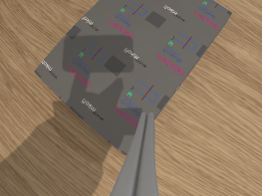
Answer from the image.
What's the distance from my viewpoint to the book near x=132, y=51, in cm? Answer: 24.4
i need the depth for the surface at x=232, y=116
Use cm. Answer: 24.7
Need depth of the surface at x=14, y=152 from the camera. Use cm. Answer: 27.0
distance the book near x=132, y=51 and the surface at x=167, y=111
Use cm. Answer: 8.4
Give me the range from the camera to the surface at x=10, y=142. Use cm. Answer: 27.3
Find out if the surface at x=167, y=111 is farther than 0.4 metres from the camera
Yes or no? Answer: no
